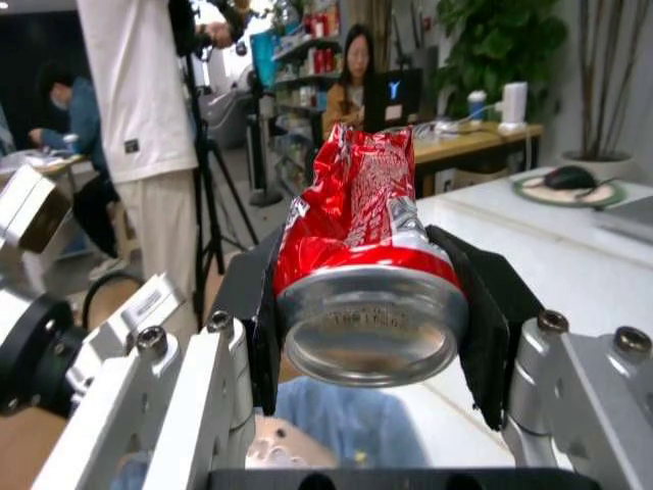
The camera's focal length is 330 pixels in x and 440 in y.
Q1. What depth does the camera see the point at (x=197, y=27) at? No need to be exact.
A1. It's 115 centimetres away.

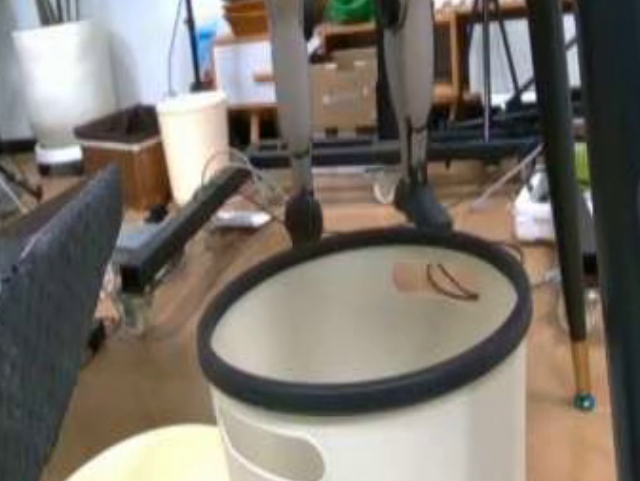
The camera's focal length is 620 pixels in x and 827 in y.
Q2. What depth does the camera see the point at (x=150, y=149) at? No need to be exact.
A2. It's 214 centimetres away.

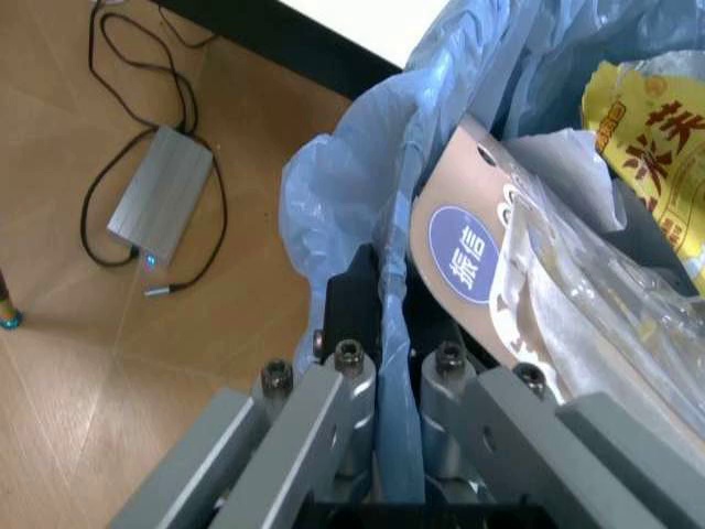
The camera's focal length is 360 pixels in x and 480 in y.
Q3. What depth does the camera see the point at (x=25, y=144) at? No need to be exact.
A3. It's 79 centimetres away.

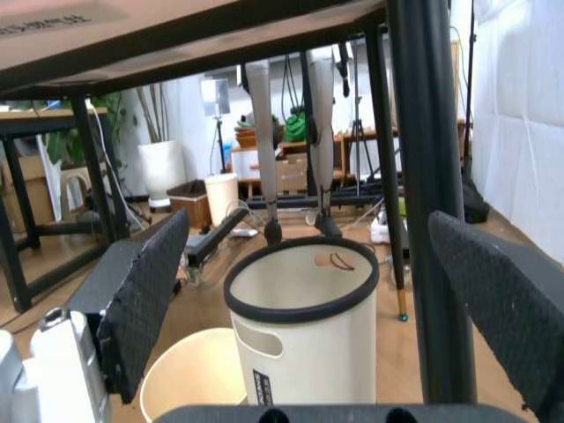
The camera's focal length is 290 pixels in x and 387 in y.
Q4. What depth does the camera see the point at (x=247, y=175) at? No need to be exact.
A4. It's 244 centimetres away.

